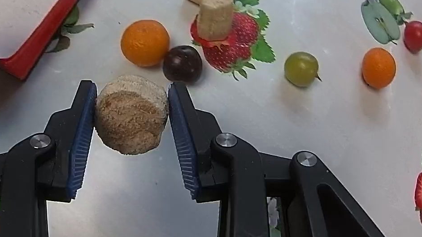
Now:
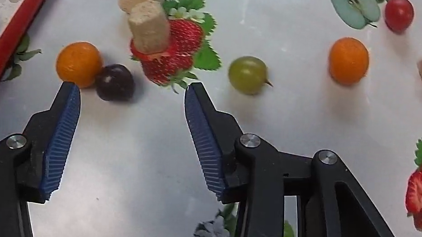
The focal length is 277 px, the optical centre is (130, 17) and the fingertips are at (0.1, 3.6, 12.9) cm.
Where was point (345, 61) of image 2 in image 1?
[379, 67]
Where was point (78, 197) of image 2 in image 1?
[133, 183]
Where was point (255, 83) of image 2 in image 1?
[309, 76]
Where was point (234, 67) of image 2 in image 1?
[290, 61]
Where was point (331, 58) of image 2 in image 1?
[364, 64]
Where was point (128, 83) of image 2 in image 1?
[197, 65]
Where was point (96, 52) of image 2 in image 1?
[165, 31]
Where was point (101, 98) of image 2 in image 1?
[167, 78]
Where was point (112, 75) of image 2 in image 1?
[184, 56]
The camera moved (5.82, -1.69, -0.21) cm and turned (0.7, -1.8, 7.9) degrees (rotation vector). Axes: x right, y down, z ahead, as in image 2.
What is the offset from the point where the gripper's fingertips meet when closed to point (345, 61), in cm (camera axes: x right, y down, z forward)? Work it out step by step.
Same point in image 1: (379, 67)
Lens distortion: too large to triangulate
Depth by eye ≈ 14.7 cm
Right of the camera ≈ 14.9 cm
Down from the camera ≈ 3.0 cm
Offset = (right, down, depth) − fingertips = (14.9, 3.0, 14.7) − (0.1, 3.6, 12.9) = (14.8, -0.6, 1.8) cm
Between the fingers? no
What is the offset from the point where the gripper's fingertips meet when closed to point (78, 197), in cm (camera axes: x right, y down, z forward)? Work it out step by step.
Same point in image 1: (133, 183)
Lens distortion: too large to triangulate
Depth by eye ≈ 15.7 cm
Right of the camera ≈ -3.6 cm
Down from the camera ≈ 12.3 cm
Offset = (right, down, depth) − fingertips = (-3.6, 12.3, 15.7) − (0.1, 3.6, 12.9) = (-3.7, 8.7, 2.8) cm
Between the fingers? no
